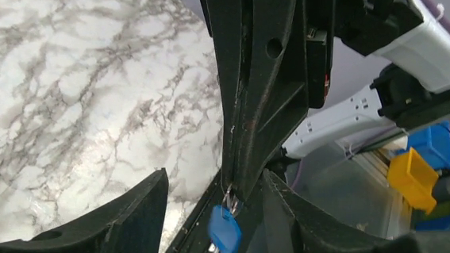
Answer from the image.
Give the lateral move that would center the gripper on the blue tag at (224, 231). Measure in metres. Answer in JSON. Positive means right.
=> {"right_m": 0.005}
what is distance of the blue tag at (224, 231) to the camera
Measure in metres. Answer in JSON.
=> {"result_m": 0.158}
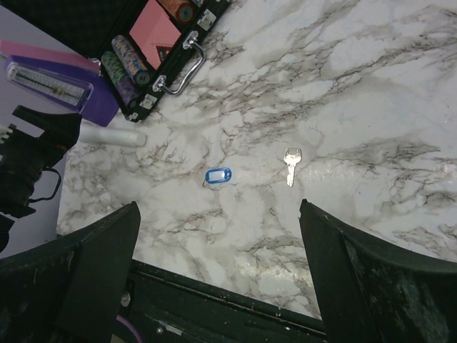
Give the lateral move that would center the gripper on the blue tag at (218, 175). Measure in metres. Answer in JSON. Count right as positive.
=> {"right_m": -0.012}
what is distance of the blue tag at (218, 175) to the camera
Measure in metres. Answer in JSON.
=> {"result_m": 0.450}
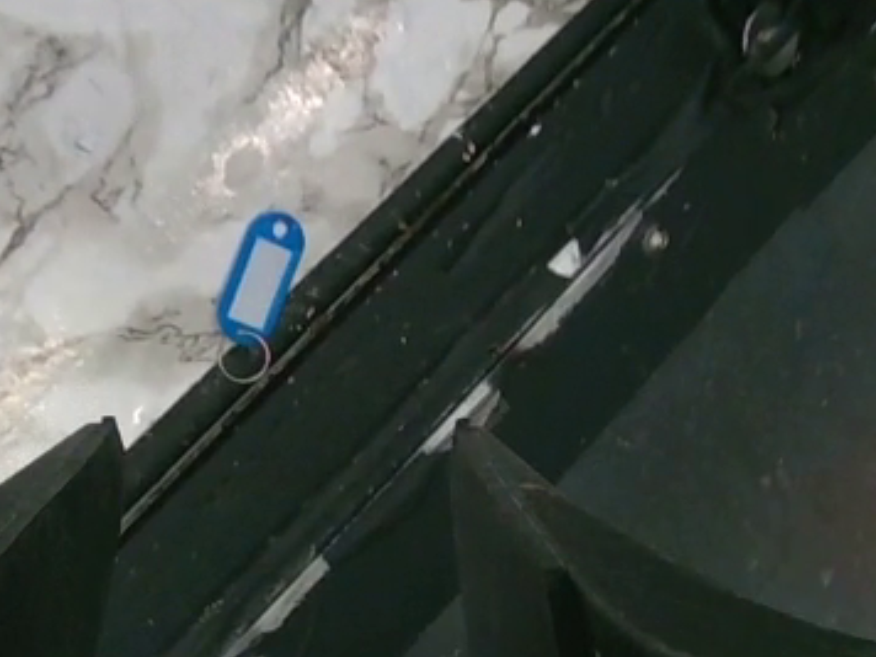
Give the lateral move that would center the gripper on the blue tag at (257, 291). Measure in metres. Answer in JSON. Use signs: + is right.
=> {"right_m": -0.018}
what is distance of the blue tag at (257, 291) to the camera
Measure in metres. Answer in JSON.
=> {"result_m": 0.347}
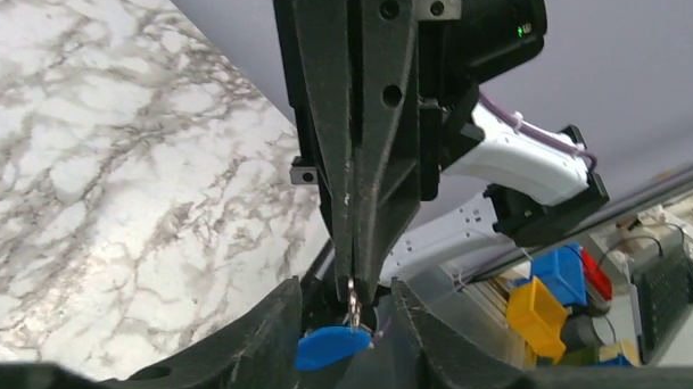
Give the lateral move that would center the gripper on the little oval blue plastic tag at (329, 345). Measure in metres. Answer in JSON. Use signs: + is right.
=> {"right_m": -0.007}
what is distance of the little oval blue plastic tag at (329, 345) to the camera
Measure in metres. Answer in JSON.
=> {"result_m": 0.170}
